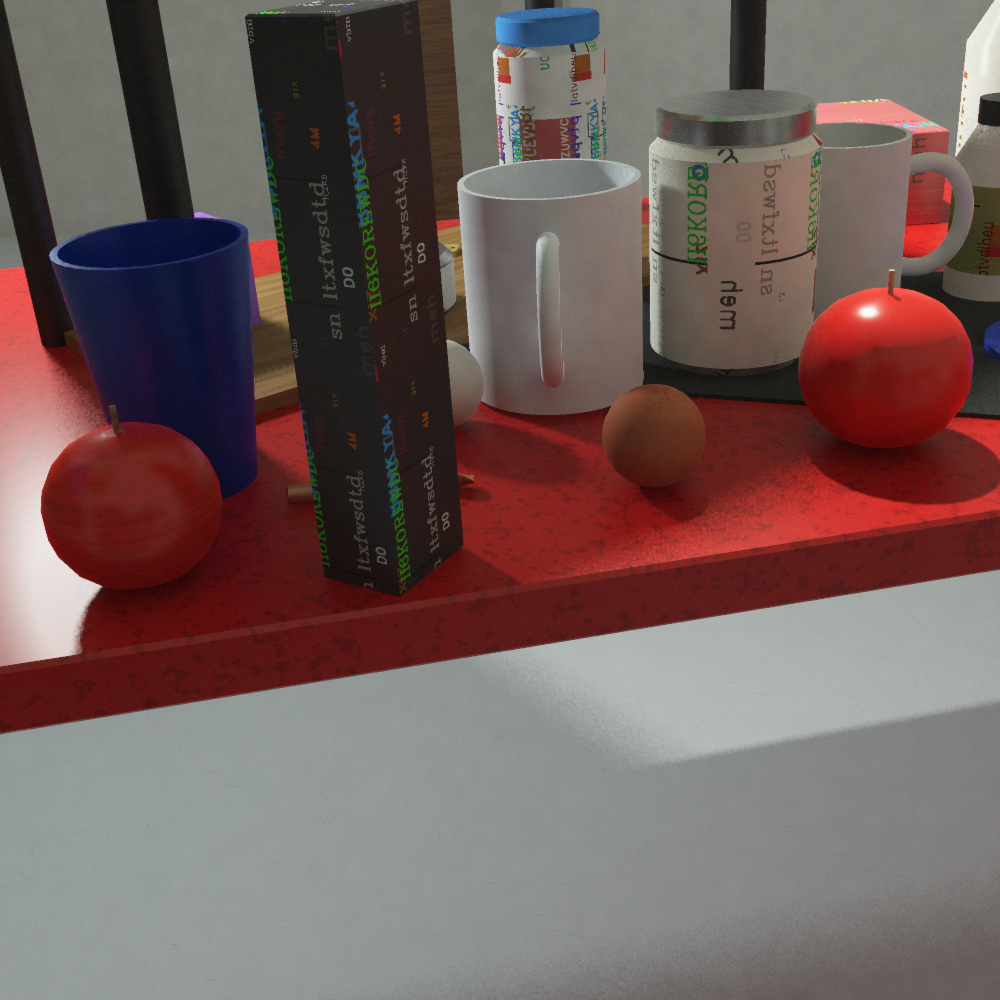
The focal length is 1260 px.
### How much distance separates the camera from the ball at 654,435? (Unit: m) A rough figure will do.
0.50 metres.

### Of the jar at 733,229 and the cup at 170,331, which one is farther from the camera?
The jar.

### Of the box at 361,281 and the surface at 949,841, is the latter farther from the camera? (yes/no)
Yes.

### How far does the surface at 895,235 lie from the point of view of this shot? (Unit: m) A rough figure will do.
0.67 metres.

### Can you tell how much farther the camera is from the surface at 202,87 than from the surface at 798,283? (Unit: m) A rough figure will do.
2.96 metres.

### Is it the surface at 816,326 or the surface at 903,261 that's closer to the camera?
The surface at 816,326.

